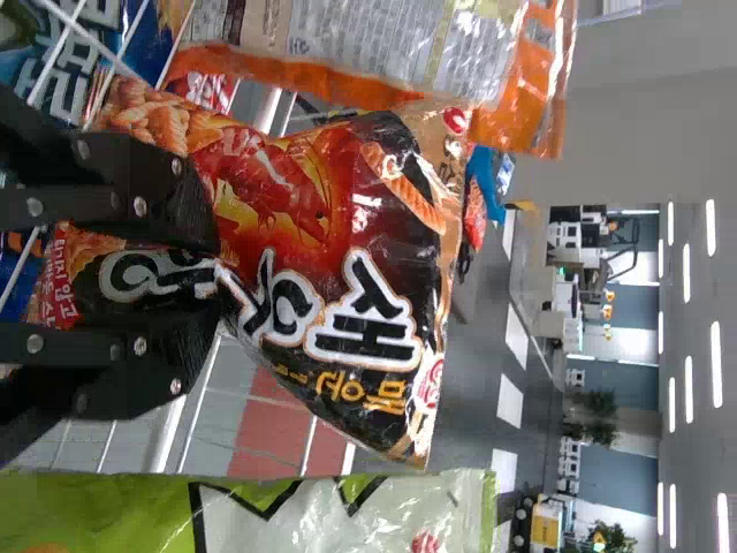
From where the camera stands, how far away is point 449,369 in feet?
13.181

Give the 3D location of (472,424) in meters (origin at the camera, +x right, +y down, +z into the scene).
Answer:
(0.995, 1.519, 4.552)

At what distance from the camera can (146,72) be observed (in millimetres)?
265

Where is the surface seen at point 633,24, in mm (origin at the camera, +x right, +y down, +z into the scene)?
(800, -768, 1381)

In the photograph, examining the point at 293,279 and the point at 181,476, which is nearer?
the point at 293,279

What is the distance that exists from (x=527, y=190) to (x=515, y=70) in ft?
6.447

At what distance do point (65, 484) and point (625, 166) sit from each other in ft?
6.586

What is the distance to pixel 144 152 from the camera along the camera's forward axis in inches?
4.71

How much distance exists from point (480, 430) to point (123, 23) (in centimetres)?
502.1

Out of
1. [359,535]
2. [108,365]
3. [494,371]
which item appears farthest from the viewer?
[494,371]

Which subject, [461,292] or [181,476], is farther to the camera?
[461,292]

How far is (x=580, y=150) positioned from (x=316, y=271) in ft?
6.284

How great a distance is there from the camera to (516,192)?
210.9 cm

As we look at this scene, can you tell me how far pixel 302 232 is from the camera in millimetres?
129

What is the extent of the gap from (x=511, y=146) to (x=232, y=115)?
7.49 inches

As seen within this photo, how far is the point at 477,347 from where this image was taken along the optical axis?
4649 mm

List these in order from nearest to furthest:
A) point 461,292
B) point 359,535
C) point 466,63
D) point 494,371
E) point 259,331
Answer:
point 259,331 → point 359,535 → point 466,63 → point 461,292 → point 494,371

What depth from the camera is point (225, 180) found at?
0.462 feet

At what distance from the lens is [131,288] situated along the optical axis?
0.146 m

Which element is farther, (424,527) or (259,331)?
(424,527)

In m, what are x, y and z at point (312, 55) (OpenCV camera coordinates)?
(-0.032, -0.115, 0.237)

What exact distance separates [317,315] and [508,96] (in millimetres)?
169

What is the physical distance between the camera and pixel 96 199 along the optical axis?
10.5cm
